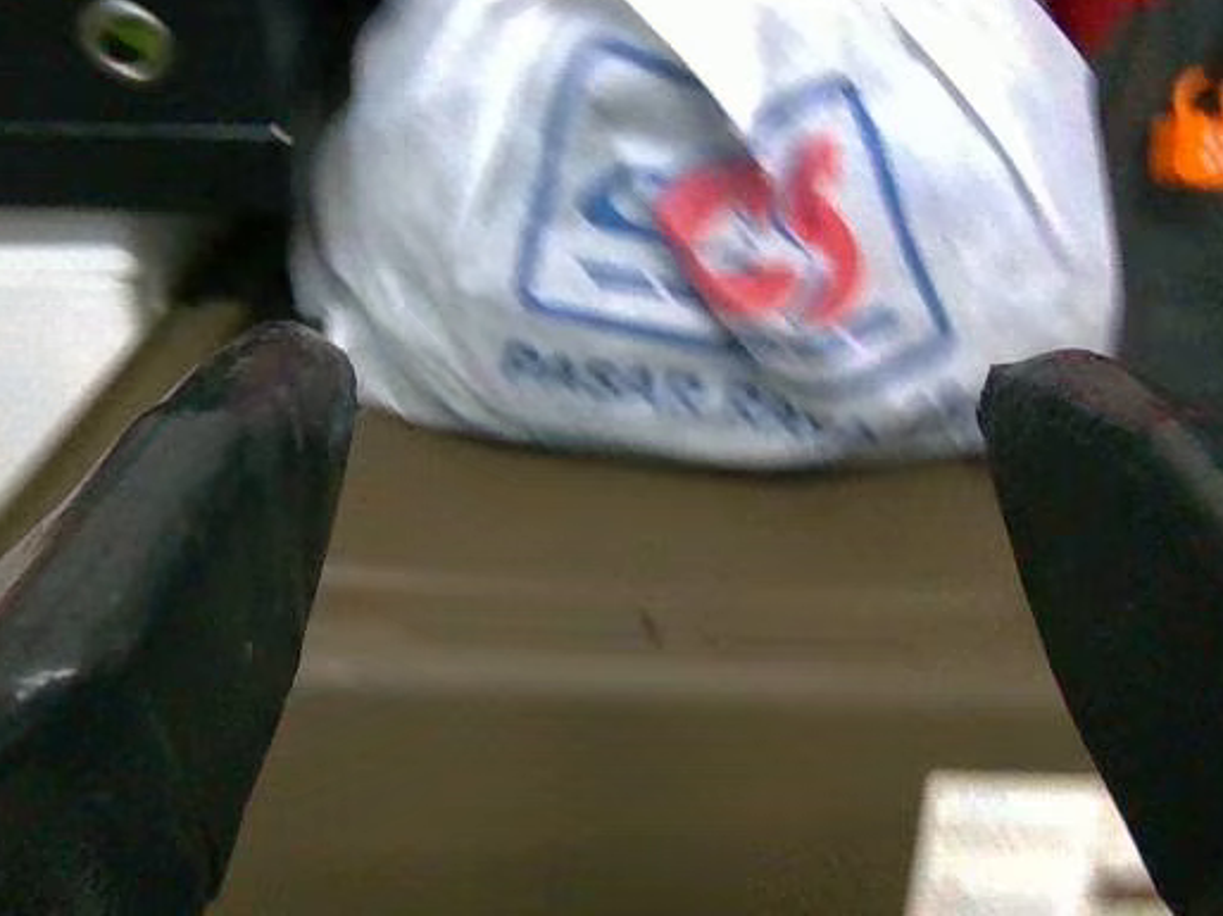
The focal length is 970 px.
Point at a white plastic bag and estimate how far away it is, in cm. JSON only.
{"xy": [707, 165], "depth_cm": 31.7}
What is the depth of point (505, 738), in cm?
25.1
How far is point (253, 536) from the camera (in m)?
0.072
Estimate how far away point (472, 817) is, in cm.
25.3
